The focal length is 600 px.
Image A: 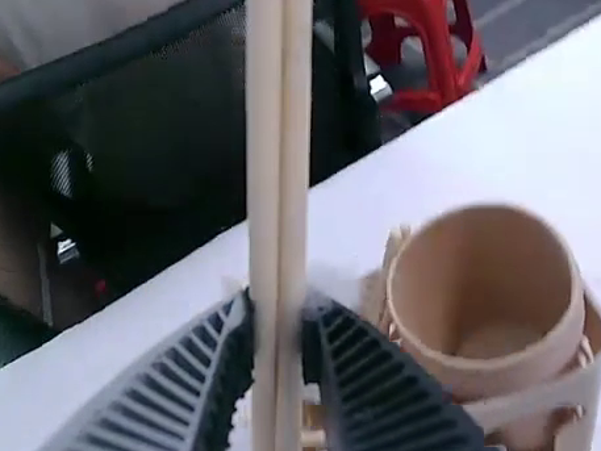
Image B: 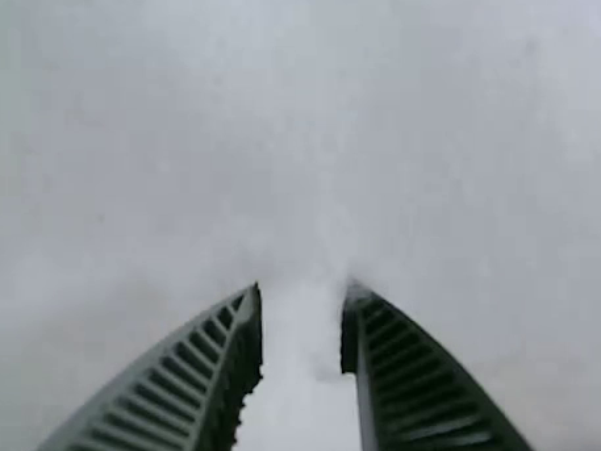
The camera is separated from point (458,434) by 86 mm.
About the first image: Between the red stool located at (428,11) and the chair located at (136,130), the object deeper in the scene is the red stool.
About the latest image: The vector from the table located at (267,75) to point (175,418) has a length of 78 mm.
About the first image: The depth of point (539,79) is 485 mm.
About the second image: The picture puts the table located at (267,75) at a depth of 135 mm.
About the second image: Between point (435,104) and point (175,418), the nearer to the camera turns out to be point (175,418).
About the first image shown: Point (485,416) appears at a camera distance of 247 mm.
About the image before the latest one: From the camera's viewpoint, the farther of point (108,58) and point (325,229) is point (108,58).
